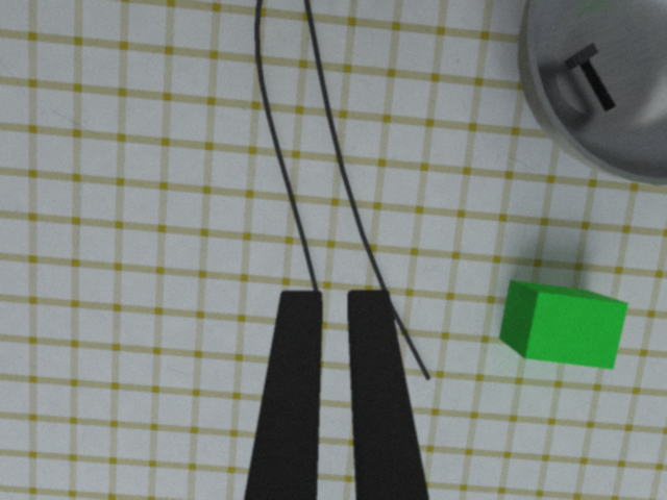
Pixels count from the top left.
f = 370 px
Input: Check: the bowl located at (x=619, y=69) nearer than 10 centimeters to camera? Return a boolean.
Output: False
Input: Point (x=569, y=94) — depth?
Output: 20.9 centimeters
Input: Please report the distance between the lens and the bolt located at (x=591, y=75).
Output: 20.0 centimeters
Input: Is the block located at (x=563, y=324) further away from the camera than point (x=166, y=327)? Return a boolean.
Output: False
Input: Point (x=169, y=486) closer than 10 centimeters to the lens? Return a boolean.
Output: False
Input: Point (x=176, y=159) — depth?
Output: 21.5 centimeters
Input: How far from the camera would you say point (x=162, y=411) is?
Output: 23.3 centimeters
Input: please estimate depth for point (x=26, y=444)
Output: 23.4 centimeters
